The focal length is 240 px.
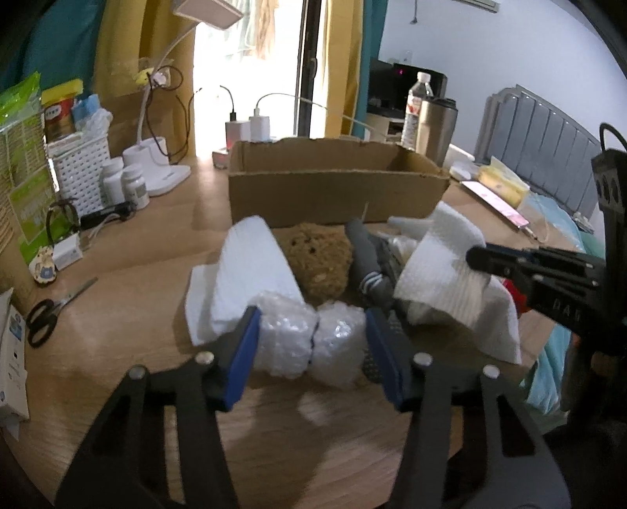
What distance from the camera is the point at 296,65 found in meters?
1.034

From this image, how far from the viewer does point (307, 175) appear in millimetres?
216

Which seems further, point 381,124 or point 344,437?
point 381,124

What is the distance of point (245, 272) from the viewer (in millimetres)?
155

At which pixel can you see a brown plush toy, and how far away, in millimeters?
(319, 260), 175 millimeters

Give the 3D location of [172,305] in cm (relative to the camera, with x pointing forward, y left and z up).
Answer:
(17.0, 11.4, -4.3)

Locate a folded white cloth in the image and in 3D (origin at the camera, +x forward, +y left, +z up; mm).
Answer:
[250,274], at (154, 40, -14)

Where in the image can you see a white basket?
(78, 168)

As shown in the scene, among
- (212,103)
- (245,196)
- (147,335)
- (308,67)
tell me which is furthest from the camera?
(212,103)

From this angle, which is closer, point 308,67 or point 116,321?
point 116,321

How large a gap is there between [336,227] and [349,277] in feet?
0.329

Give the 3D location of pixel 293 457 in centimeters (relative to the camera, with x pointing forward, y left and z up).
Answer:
(9.8, 1.0, -11.5)

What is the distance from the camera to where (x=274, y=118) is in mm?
1631

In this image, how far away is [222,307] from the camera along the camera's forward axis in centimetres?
12.9

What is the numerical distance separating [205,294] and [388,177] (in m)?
0.207

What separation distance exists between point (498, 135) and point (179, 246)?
239.8cm

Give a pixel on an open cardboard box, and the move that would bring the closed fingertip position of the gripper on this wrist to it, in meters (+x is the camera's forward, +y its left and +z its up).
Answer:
[337, 184], offset (0.100, -0.026, 0.103)

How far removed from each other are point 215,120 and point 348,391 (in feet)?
7.095

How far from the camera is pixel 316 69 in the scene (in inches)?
39.94

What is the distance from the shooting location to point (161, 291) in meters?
0.178

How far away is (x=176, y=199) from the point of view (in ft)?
0.982
